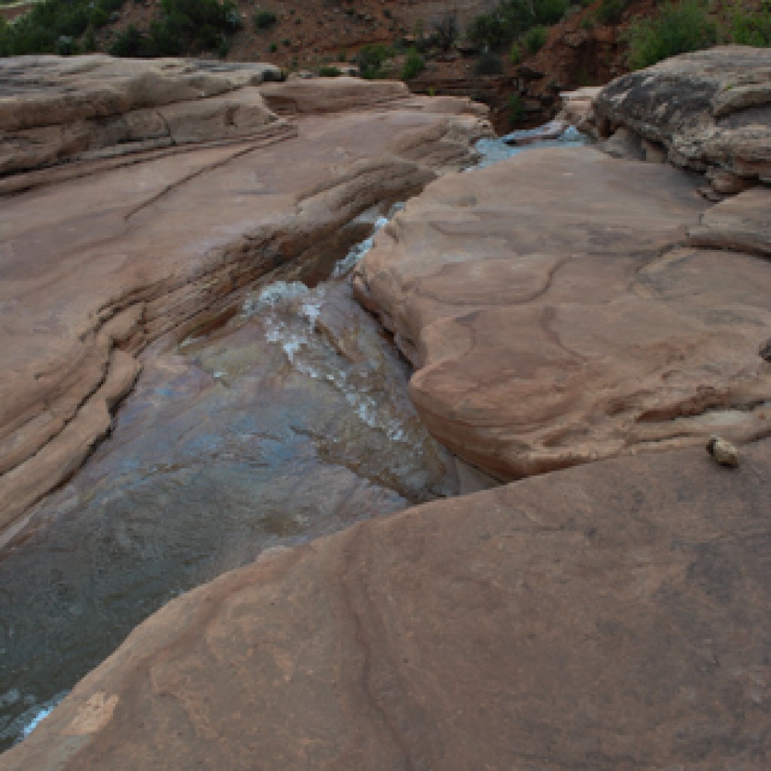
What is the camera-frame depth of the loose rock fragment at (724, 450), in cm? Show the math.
Edge pixels: (707, 452), (738, 452)
Actual size across the view ≈ 8.5 cm
Size in the image = 738 - 707 = 31 px
Focal length ≈ 700 px
Distance = focal length · actual size / size in the image = 700 · 8.5 / 31 = 191.9 cm
